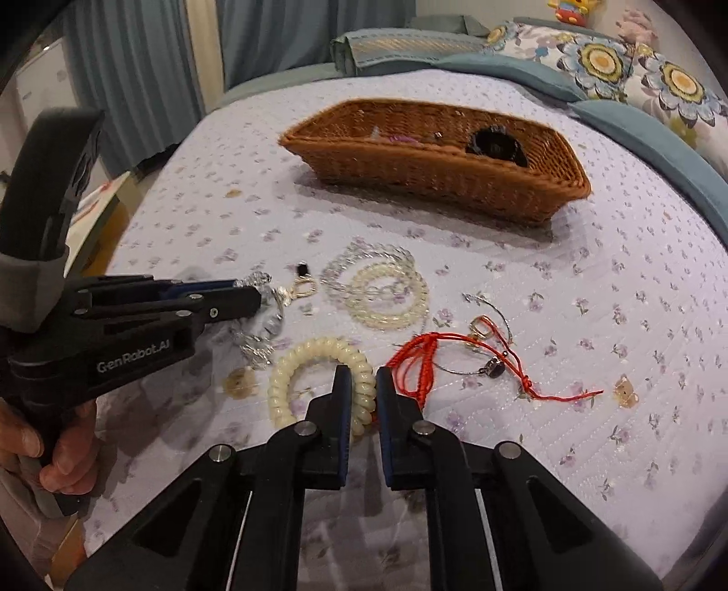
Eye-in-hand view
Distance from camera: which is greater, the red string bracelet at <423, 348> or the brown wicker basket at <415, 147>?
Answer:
The brown wicker basket sits farther back.
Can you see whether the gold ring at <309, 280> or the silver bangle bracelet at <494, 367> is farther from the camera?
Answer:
I think the gold ring.
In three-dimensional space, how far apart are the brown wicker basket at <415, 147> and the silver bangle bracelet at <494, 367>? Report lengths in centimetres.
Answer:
I get 16.3 centimetres.
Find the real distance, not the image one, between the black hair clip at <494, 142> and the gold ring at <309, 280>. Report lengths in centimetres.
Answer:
About 23.3 centimetres, straight-line.
